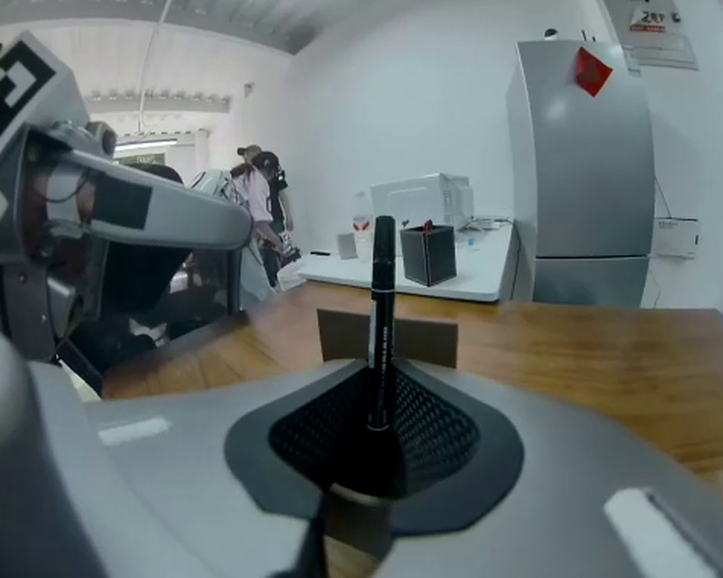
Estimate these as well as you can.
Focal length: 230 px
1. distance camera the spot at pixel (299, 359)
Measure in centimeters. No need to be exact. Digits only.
35
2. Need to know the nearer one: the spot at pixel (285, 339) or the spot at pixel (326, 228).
spot at pixel (285, 339)
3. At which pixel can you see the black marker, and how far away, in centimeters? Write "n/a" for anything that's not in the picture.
(381, 303), 10 cm
